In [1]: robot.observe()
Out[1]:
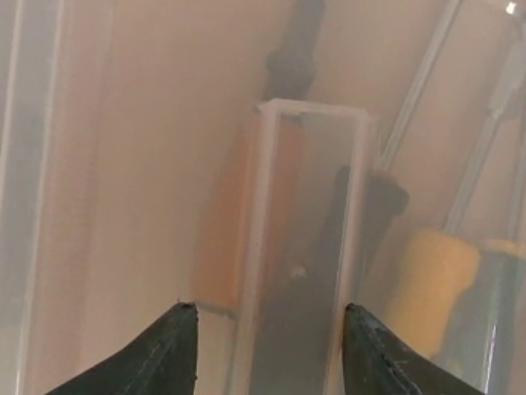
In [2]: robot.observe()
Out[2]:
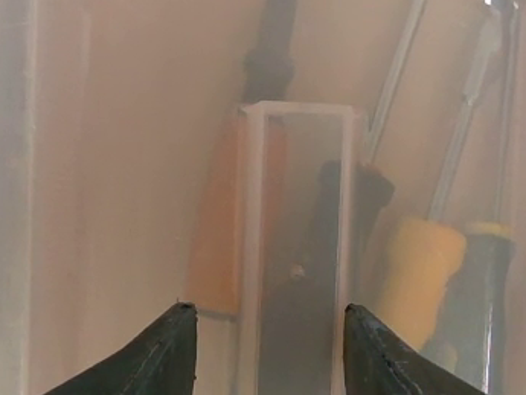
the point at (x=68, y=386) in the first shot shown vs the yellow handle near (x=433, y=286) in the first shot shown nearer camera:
point at (x=68, y=386) in the first shot shown
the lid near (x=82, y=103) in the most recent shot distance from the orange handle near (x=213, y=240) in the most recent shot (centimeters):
5.8
